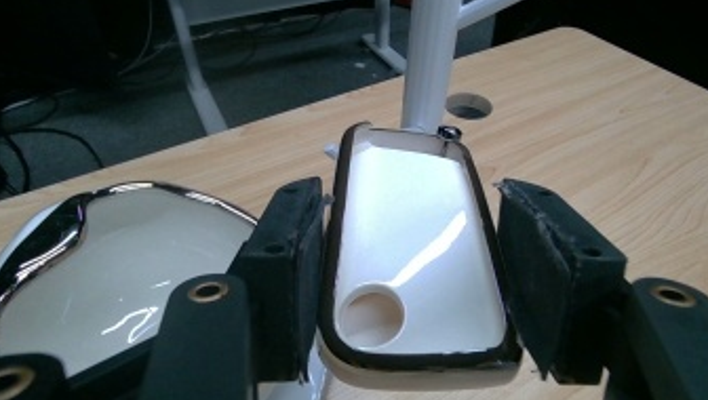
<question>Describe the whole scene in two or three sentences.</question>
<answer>Two black gripper jaws are positioned on either side of a pale, rounded rectangular object with a dark rim and a round feature near one end. To the left is a rounded, glossy cream-coloured object with a shiny rim, and a light wood table with a round hole in its top lies behind them. White metal legs, dark carpet and black cables are visible in the background.</answer>
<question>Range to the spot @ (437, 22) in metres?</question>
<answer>approximately 0.176 meters</answer>
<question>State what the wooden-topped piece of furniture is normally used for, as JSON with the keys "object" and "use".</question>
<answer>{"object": "table", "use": "providing a flat surface to work at or put things on"}</answer>
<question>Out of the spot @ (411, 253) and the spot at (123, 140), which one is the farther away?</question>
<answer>the spot at (123, 140)</answer>
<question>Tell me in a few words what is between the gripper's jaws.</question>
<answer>A pale, dark-rimmed rounded rectangular object</answer>
